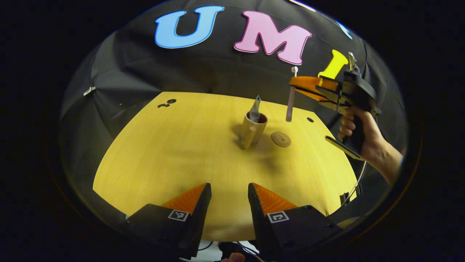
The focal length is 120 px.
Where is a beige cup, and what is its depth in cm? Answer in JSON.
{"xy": [252, 129], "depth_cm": 31.4}
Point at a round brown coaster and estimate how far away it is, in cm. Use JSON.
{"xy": [280, 137], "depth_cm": 45.8}
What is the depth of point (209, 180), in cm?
28.1
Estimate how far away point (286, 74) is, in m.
0.497
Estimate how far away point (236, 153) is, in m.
0.365
